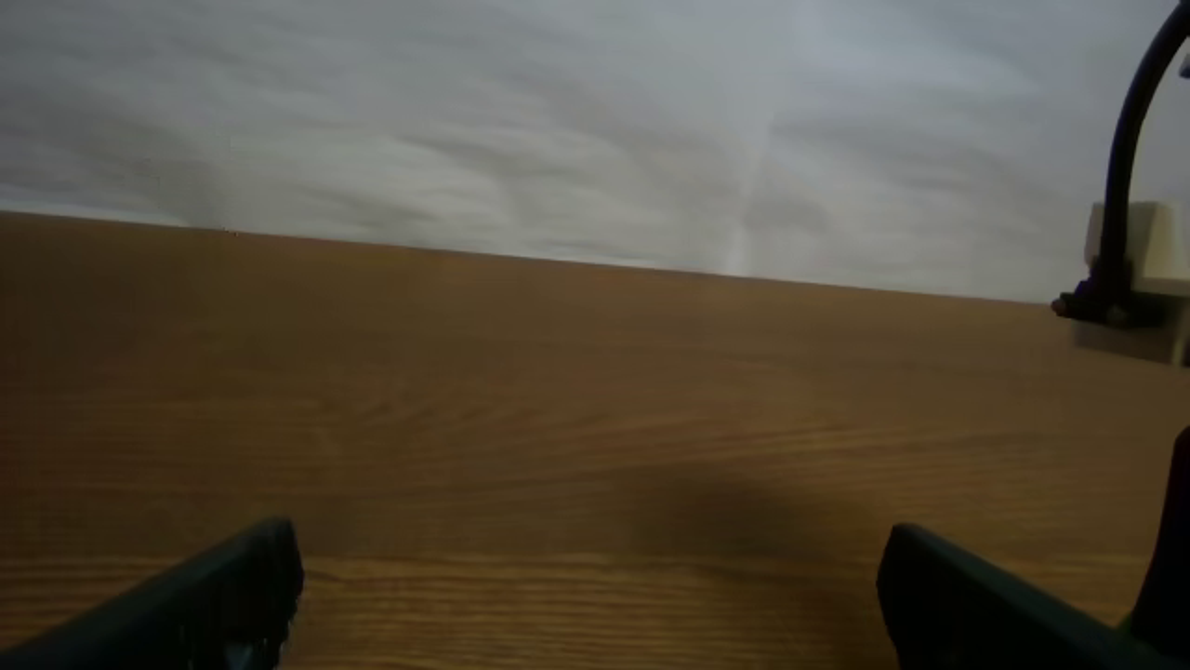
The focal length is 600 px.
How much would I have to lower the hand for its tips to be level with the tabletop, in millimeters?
177
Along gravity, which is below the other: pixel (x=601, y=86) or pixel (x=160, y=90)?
pixel (x=160, y=90)
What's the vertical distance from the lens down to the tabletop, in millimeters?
255
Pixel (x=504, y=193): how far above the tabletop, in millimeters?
68
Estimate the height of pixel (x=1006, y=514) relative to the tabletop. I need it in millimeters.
0
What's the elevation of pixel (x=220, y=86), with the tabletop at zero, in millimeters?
142
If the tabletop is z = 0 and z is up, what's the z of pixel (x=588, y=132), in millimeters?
138
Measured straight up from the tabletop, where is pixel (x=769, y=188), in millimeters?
103
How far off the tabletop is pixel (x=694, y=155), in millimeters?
127
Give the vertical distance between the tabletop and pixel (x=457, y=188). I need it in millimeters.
68
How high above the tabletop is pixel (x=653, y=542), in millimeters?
0
